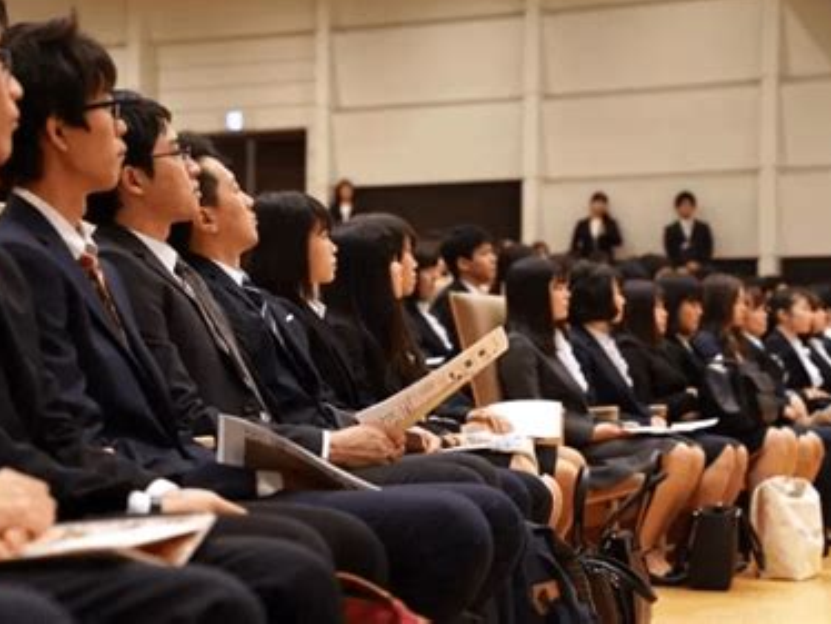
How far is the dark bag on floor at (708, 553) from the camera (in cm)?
571.1
